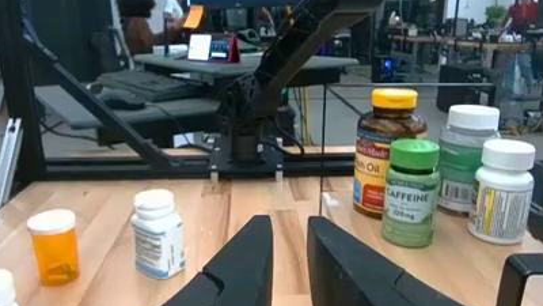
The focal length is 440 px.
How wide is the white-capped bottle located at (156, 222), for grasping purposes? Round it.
It measures about 0.05 m.

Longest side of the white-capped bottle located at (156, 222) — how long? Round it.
Around 0.09 m, longest side.

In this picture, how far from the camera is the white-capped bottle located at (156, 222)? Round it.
The depth is 0.44 m.

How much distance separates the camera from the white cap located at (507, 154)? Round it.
Approximately 0.40 m.

